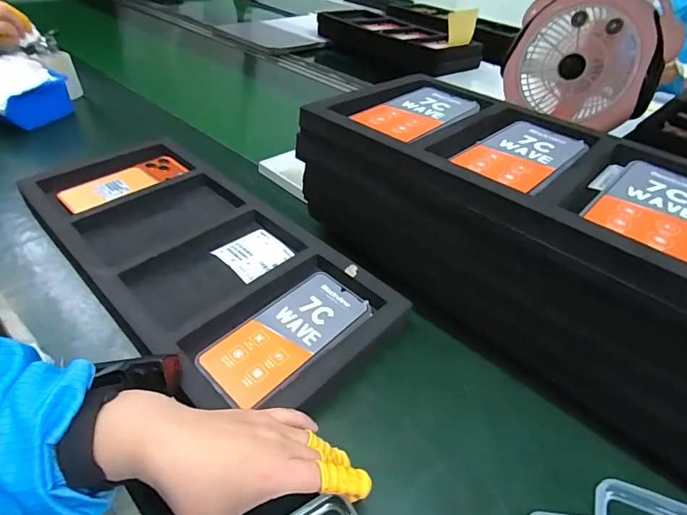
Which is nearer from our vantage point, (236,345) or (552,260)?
(552,260)

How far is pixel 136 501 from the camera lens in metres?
0.285

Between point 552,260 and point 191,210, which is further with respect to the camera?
point 191,210

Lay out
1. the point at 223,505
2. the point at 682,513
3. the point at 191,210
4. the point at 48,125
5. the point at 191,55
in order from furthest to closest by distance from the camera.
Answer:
the point at 191,55, the point at 48,125, the point at 191,210, the point at 682,513, the point at 223,505

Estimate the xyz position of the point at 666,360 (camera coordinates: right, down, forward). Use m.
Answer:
(0.224, 0.072, 0.294)

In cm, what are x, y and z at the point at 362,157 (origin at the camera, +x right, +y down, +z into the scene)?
(1.7, -9.5, 38.6)

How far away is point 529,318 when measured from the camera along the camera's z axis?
0.358 meters

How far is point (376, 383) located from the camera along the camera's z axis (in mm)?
371

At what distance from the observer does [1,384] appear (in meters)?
0.246

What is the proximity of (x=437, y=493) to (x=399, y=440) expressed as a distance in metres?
0.045

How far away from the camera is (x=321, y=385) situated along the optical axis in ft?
1.113

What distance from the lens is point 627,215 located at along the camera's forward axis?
327mm

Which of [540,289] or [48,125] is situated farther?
[48,125]

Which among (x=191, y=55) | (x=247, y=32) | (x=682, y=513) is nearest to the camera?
(x=682, y=513)

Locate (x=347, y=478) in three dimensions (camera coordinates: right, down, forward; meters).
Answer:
(0.002, 0.145, 0.267)

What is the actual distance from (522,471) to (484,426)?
42mm

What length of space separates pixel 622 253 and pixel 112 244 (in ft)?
1.598

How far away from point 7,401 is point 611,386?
429 mm

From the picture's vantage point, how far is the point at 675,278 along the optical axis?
10.35 inches

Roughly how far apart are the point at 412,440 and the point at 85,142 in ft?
2.406

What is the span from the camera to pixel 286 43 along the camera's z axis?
1.276 metres

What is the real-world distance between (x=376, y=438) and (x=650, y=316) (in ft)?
0.709

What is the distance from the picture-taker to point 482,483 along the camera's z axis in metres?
0.321
